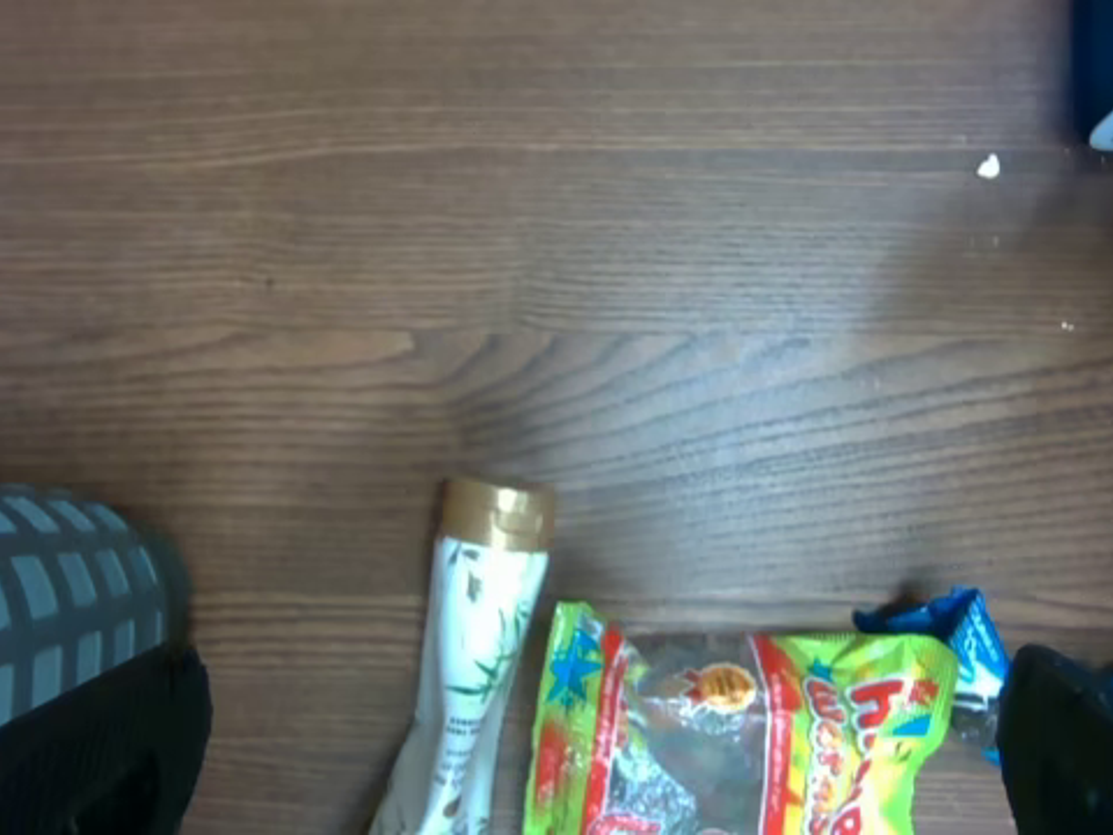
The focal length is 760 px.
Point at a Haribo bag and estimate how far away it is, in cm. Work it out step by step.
Position in the image: (713, 734)
Opposite edges: (536, 717), (929, 754)
Span in the image = √((929 - 536)² + (754 - 717)²) = 395 px
Real span ≈ 16.6 cm
Depth = focal length · real span / span in the image = 760 · 16.6 / 395 = 31.9 cm
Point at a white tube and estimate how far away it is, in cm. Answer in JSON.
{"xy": [490, 557], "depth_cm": 29.9}
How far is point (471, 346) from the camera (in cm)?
35.5
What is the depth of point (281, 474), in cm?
35.0
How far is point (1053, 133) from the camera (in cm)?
36.6
